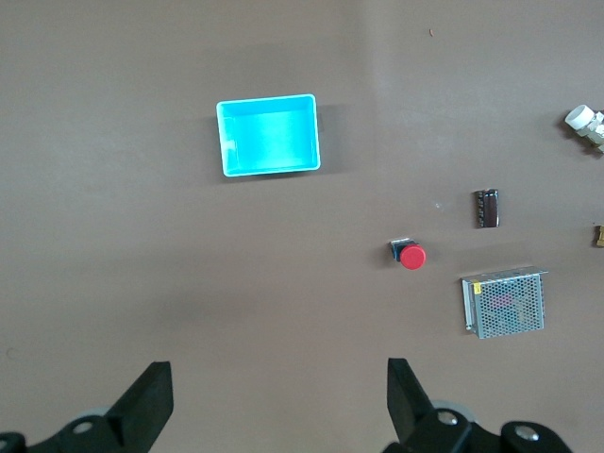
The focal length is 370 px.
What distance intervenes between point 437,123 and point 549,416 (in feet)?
1.87

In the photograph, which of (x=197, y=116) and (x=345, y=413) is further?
(x=345, y=413)

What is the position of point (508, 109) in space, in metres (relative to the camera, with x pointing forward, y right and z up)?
(0.589, 0.330, 0.198)

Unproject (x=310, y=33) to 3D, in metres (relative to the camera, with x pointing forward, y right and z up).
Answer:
(0.579, 0.008, 0.314)

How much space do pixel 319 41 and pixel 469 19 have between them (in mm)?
239

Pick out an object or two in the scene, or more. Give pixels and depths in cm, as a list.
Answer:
- cyan box (270,136): 60.4 cm
- red button (412,255): 55.1 cm

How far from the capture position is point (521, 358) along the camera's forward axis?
2.129 ft

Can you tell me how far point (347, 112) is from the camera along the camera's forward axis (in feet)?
1.95

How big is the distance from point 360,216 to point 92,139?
467mm

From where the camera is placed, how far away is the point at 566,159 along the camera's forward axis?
59.9 cm

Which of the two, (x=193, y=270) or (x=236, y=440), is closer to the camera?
(x=193, y=270)

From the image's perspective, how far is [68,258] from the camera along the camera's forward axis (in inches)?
25.10

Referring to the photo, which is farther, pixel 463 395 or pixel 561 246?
pixel 463 395

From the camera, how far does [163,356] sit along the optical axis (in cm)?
66.1

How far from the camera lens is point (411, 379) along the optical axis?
130mm

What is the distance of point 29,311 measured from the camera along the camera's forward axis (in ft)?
2.14

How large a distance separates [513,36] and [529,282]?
39.4 centimetres

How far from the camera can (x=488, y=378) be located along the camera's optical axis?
65.6cm
